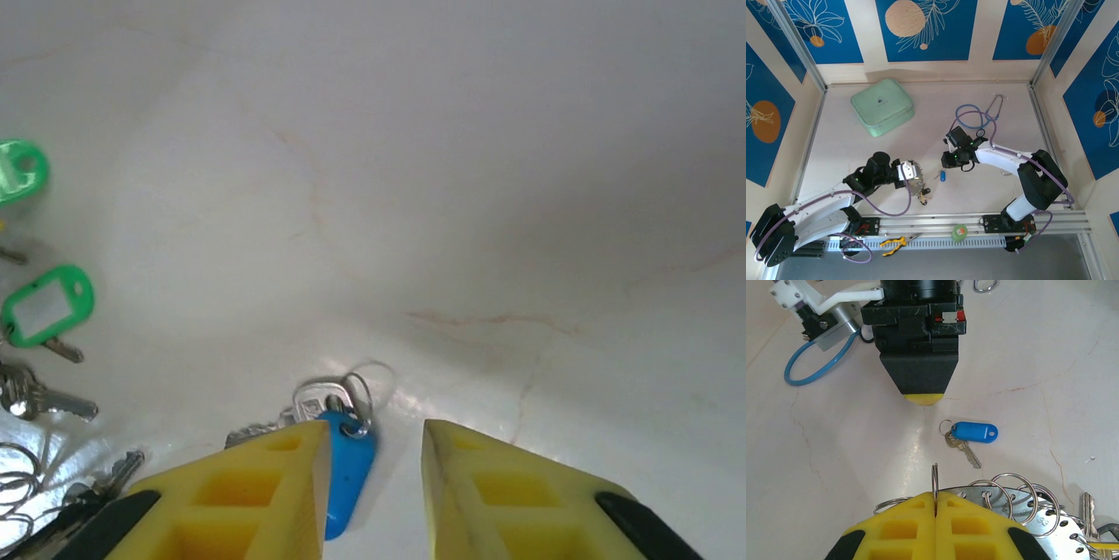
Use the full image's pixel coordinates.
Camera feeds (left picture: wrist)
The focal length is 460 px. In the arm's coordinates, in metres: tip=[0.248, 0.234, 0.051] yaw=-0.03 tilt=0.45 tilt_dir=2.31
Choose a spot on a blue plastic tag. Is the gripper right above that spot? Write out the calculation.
Blue plastic tag: at (346, 469)
Where the gripper would land: (419, 380)
Offset right in the image ~ -0.020 m
Offset up in the image ~ -0.029 m
Image right, in the arm's axes = (cos(yaw), sin(yaw)) = (cos(-0.03), sin(-0.03)) = (1.000, -0.030)
Image up, in the arm's axes = (-sin(yaw), cos(yaw)) = (0.030, 1.000)
Move = offset right * image right + offset up * image up = -0.020 * (1.000, -0.030) + (-0.029) * (0.030, 1.000) = (-0.021, -0.028) m
Goal = tip + move = (0.248, 0.234) + (-0.021, -0.028) = (0.227, 0.206) m
Distance to move = sqrt((-0.021)**2 + (-0.028)**2) = 0.035 m
Lined up (within 0.02 m)? 0.035 >= 0.02, so no
